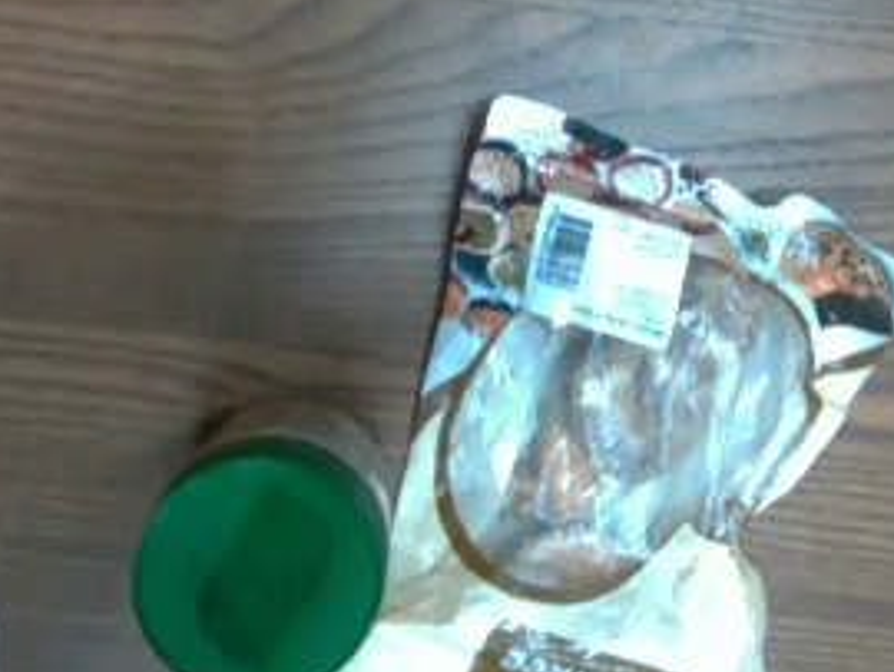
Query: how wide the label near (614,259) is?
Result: 4.8 cm.
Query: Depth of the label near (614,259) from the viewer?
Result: 33.9 cm.
